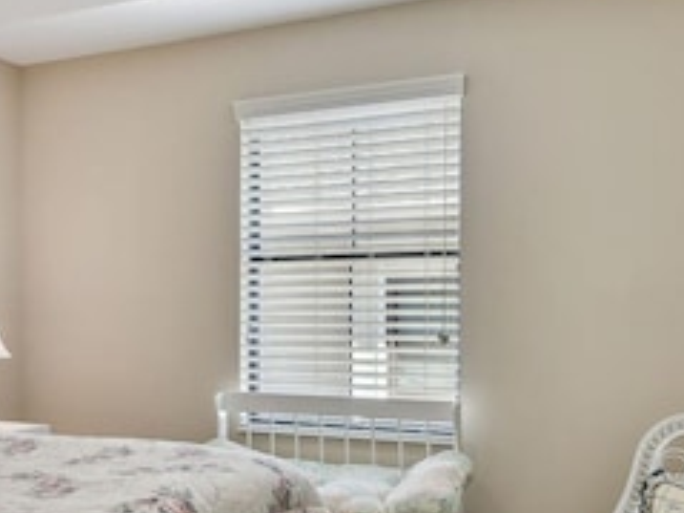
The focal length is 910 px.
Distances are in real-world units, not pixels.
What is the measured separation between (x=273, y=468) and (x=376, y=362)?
162 centimetres

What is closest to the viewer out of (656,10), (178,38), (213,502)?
(213,502)

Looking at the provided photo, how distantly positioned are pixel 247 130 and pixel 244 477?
2.32 m

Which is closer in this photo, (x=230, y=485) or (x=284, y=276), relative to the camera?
(x=230, y=485)

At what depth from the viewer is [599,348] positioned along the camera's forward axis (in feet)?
12.5

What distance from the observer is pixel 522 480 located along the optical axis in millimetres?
3862

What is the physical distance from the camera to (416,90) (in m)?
4.06

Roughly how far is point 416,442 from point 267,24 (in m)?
2.04

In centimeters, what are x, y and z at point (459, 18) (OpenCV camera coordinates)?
(47, -101, 406)

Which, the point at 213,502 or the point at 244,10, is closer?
the point at 213,502

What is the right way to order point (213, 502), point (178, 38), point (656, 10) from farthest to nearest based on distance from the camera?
1. point (178, 38)
2. point (656, 10)
3. point (213, 502)

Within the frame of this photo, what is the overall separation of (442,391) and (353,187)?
0.99 meters

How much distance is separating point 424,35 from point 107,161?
1718 millimetres

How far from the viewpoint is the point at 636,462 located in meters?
3.53

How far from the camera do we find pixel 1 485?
6.78 feet

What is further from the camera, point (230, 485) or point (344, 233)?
point (344, 233)

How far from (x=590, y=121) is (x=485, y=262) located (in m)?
0.69

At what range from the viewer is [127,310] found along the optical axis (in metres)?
4.56

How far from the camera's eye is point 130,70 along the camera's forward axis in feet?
15.1

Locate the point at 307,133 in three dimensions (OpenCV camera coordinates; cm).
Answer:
(-18, -57, 429)

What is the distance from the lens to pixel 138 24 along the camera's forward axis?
13.9 feet

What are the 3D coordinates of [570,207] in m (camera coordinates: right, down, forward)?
(0.89, -0.19, 3.87)

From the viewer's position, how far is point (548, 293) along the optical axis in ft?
12.7
